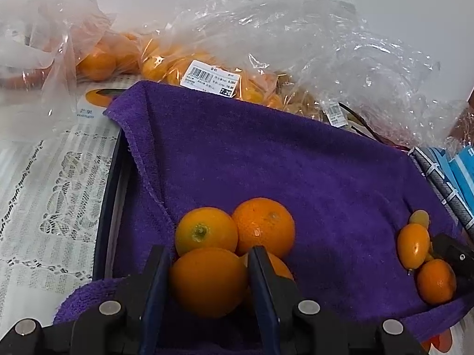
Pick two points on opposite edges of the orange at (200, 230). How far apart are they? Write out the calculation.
Real span ≈ 3.1 cm
Edges: (175, 232), (236, 228)
Span in the image = √((236 − 175)² + (232 − 228)²) = 61 px
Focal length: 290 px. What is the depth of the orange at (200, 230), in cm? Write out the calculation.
Depth = focal length × real span ÷ span in the image = 290 × 3.1 ÷ 61 = 14.7 cm
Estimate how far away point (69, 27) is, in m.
0.146
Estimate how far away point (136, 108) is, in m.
0.192
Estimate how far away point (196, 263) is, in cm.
10.9
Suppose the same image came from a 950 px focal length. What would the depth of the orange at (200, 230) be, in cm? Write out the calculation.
Depth = focal length × real span ÷ span in the image = 950 × 3.1 ÷ 61 = 48.3 cm
